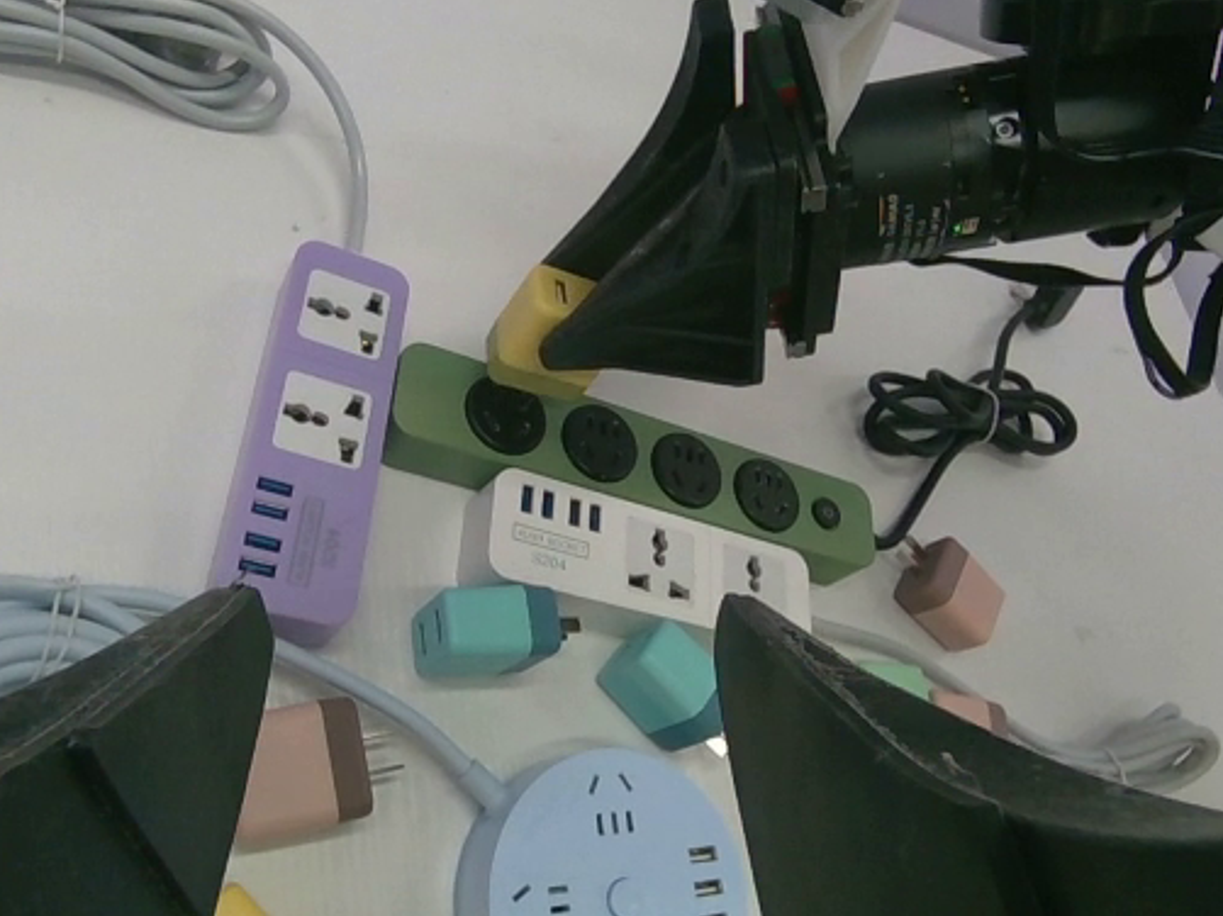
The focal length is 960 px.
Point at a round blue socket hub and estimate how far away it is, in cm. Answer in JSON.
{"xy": [598, 883], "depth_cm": 33.7}
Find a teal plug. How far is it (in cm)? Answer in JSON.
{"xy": [659, 676], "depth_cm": 37.2}
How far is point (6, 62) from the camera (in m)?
0.388
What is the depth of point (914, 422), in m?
0.524
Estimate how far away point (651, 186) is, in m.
0.326
